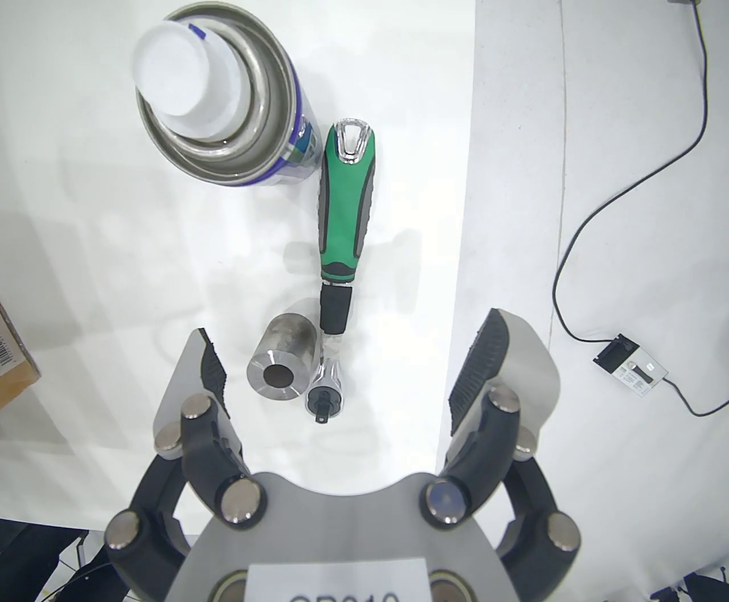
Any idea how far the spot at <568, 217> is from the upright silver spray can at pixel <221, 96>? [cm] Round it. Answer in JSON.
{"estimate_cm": 92}

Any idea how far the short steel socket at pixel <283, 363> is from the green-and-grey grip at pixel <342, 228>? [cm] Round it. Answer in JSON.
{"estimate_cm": 9}

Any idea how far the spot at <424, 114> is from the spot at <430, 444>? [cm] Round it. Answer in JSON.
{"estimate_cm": 27}

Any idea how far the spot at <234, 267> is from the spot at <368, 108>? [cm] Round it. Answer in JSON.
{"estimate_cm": 13}

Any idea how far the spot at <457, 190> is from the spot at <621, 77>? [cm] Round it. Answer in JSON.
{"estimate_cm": 88}

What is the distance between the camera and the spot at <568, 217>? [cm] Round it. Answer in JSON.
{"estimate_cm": 71}

